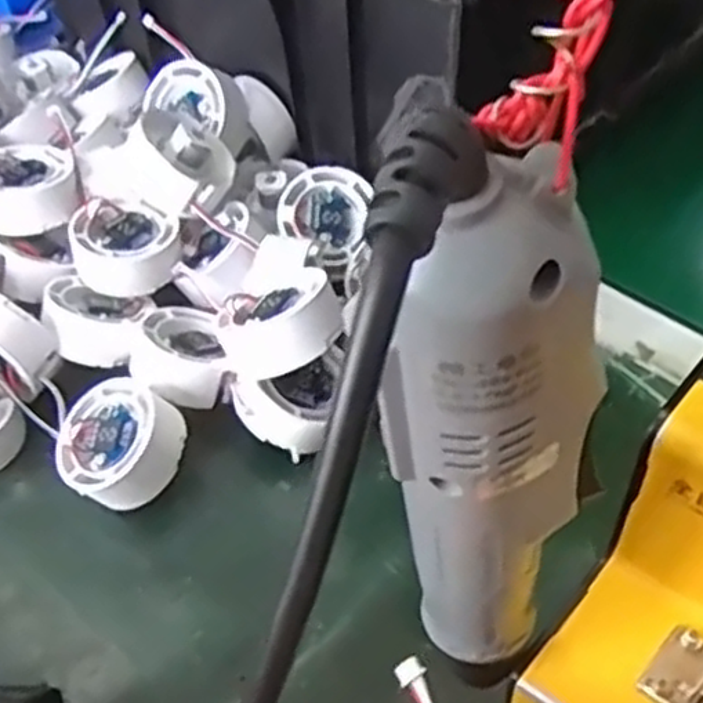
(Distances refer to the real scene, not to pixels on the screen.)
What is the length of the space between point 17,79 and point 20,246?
0.196 metres

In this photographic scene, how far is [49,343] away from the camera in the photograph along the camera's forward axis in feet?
1.456

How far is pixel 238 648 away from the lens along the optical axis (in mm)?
364

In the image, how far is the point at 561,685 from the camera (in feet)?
0.876

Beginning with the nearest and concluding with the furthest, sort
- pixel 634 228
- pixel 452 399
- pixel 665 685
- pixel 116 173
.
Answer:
pixel 452 399
pixel 665 685
pixel 116 173
pixel 634 228

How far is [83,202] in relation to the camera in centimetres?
48.2

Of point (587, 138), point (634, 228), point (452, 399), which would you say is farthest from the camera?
point (634, 228)

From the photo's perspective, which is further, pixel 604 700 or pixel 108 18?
pixel 108 18

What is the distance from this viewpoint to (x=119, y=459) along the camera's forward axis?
1.302 ft

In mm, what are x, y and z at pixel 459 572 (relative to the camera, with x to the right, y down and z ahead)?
(26, 54, 219)

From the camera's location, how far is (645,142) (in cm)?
63.8

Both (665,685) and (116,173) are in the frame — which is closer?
(665,685)

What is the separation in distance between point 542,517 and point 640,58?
45.3 centimetres

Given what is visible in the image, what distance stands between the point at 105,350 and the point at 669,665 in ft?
0.973

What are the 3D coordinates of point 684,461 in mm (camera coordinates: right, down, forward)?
(90, 30, 249)

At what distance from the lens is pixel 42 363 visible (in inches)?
17.35

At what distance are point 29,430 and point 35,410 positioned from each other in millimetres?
11

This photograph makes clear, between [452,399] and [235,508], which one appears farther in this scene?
[235,508]

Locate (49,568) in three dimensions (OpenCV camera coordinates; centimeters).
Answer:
(-13.2, 9.5, 39.1)

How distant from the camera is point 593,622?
28.1 cm

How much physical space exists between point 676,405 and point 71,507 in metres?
0.274

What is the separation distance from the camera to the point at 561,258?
0.145 meters
